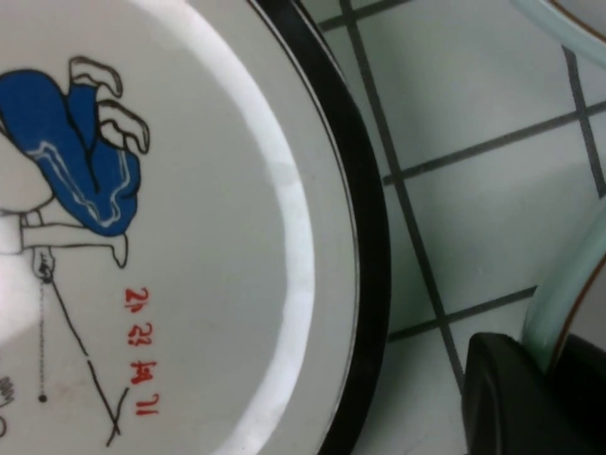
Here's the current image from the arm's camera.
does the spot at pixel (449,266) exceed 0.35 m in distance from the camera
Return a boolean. false
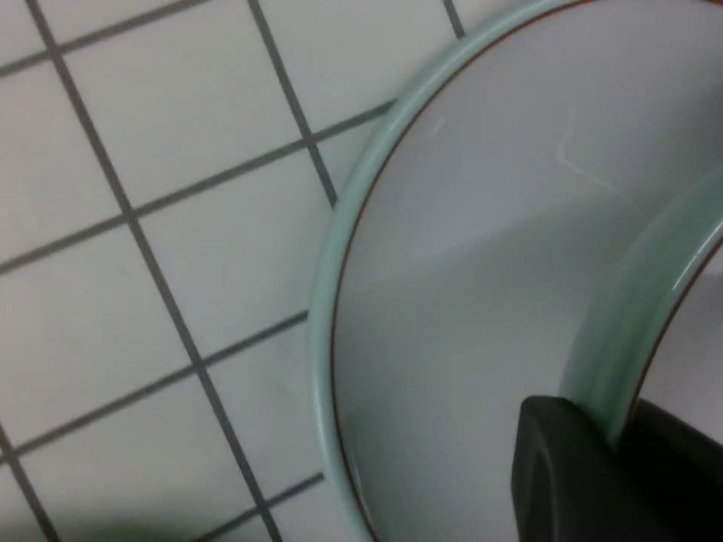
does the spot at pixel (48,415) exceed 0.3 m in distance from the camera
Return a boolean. false
